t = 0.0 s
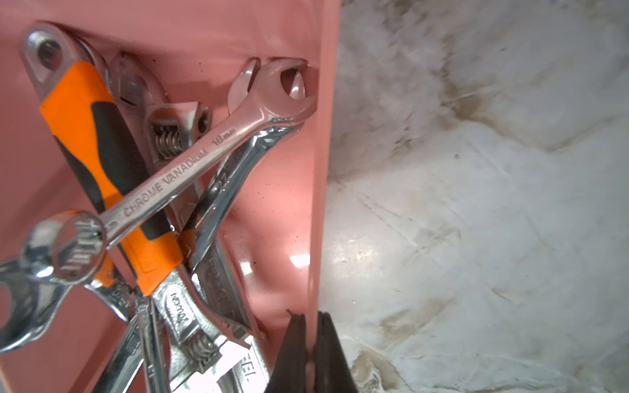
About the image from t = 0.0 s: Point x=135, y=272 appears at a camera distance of 4.2 inches.
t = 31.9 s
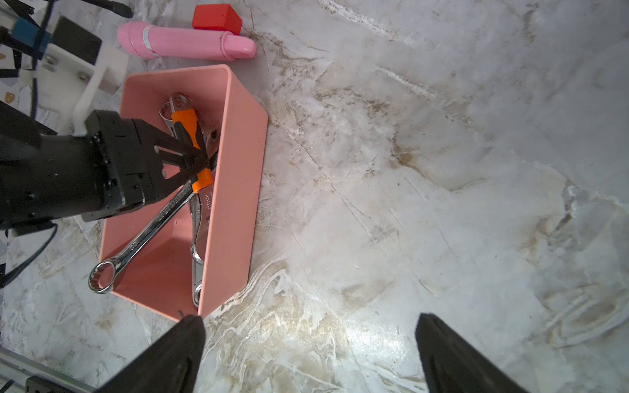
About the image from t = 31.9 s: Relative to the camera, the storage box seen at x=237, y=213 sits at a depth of 9.6 inches.
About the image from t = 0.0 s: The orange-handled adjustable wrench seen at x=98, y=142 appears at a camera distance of 3.9 inches.
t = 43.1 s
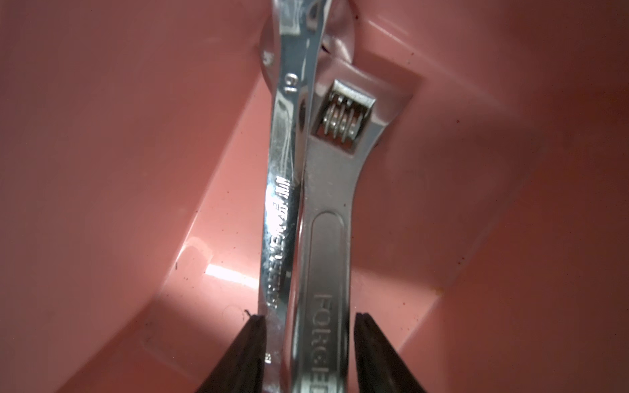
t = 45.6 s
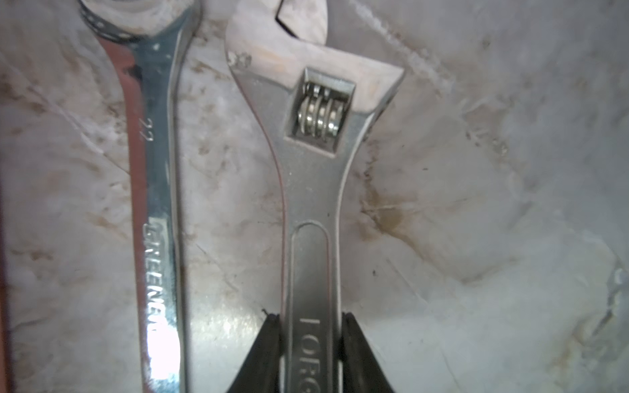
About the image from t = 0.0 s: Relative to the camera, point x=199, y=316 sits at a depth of 4.5 inches.
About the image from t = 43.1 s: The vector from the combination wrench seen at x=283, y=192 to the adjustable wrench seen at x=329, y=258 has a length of 1.2 inches.
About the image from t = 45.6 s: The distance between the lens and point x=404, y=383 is 4.6 inches.
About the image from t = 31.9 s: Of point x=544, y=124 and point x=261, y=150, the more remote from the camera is point x=261, y=150.
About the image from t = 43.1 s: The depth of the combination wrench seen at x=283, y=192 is 3.4 inches.
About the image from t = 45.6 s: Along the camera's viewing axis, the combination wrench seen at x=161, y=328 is 4.0 inches out.
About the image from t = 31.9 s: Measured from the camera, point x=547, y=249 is 7.6 inches away.
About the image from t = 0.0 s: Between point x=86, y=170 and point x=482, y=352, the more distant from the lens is point x=482, y=352.
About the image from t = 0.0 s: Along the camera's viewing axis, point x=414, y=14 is 4.6 inches out.
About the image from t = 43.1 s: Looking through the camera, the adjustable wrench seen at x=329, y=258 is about 3.4 inches away.
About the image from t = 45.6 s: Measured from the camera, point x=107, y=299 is 4.0 inches away.
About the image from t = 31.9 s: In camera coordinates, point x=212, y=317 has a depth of 11.9 inches.
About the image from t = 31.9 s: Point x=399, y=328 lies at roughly 8.9 inches from the camera.
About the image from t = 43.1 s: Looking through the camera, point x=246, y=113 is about 4.5 inches away.
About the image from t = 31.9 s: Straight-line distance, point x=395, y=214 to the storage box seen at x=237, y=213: 6.6 inches.
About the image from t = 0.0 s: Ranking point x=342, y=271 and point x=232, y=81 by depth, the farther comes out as point x=342, y=271.
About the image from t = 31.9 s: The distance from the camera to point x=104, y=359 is 14.5 inches.
